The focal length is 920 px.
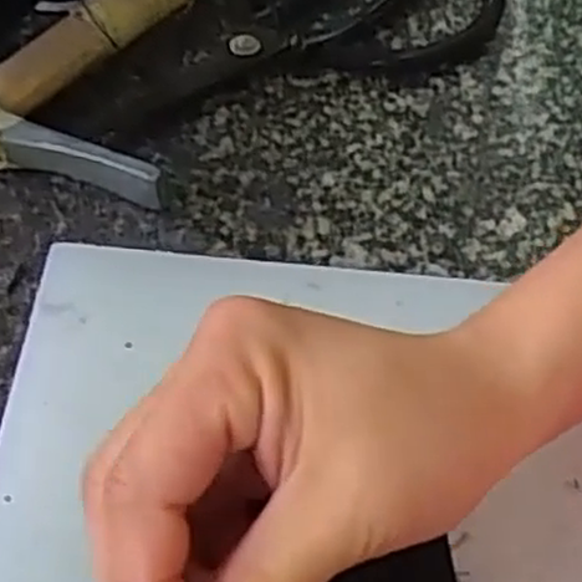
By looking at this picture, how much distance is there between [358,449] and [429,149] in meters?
0.191

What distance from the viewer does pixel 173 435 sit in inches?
7.45

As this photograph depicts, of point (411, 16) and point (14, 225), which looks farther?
point (411, 16)

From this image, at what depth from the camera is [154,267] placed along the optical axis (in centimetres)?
30.0

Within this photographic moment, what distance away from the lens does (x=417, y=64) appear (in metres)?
0.377

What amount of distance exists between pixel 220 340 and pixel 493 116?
21.5cm

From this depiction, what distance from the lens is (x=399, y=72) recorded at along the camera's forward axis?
0.377 meters

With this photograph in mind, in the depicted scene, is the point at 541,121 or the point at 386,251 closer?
the point at 386,251

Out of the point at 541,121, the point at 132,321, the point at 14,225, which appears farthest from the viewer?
the point at 541,121

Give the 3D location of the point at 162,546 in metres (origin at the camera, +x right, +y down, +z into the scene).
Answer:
(-0.026, 0.051, 0.186)

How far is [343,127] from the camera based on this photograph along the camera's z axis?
1.197 ft

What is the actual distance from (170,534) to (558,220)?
0.213 m

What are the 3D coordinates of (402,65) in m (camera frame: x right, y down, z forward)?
(0.046, -0.093, 0.377)

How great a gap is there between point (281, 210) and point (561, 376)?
14.9 cm

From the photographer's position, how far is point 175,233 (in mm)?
335

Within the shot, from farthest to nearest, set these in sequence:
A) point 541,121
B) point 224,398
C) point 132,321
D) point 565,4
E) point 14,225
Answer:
point 565,4 > point 541,121 > point 14,225 > point 132,321 > point 224,398

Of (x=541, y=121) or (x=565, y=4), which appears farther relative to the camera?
(x=565, y=4)

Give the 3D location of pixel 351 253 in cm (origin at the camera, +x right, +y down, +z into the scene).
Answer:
(2.2, -1.4, 33.5)

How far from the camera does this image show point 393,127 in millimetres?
366

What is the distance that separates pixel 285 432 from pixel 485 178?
19.1cm

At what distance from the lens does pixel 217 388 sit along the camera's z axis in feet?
0.627

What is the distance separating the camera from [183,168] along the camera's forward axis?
1.141 feet
